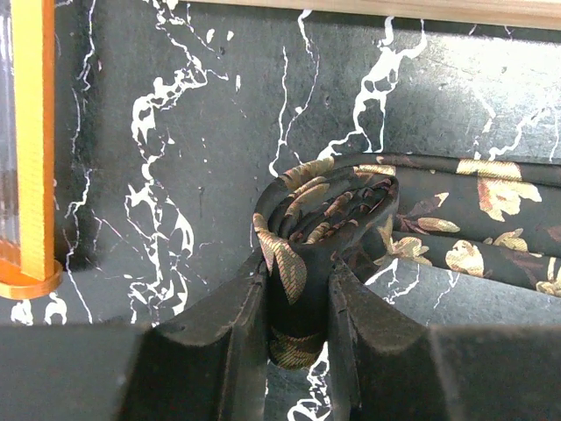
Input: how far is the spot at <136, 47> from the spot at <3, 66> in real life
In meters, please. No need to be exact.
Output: 0.09
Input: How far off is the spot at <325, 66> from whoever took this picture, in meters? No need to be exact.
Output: 0.19
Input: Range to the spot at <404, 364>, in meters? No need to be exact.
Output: 0.04
